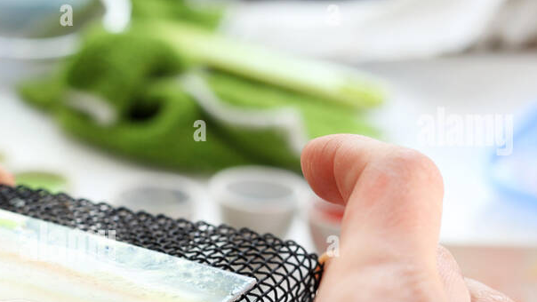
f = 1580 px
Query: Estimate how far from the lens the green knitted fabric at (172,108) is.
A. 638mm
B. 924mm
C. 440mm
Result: A.
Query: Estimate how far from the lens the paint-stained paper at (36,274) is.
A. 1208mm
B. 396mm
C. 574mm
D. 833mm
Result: B.
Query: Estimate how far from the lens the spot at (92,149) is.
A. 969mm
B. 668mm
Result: B.
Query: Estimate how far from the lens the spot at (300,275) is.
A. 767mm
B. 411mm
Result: B.
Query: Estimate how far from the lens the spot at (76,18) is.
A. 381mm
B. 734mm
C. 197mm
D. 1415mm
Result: B.
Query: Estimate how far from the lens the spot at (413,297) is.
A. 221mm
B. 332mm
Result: B.
